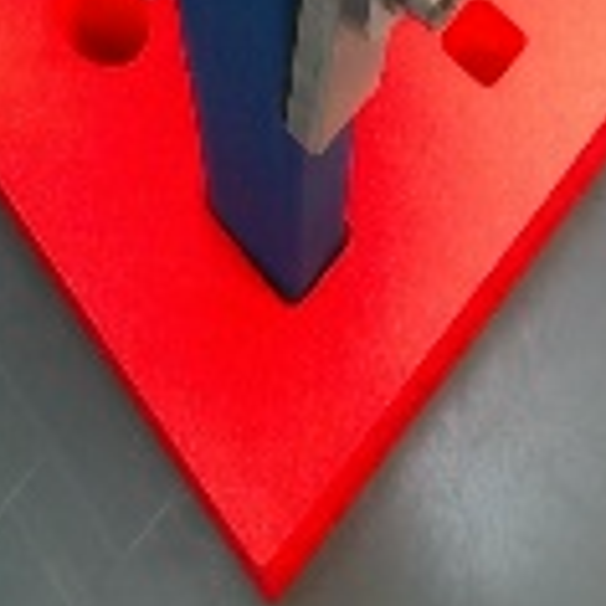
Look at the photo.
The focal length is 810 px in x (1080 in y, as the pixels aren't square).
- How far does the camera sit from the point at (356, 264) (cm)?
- 20.9 cm
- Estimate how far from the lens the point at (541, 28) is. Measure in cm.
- 22.7 cm
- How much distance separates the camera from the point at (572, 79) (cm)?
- 22.3 cm
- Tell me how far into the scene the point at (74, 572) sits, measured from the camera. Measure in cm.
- 23.3 cm
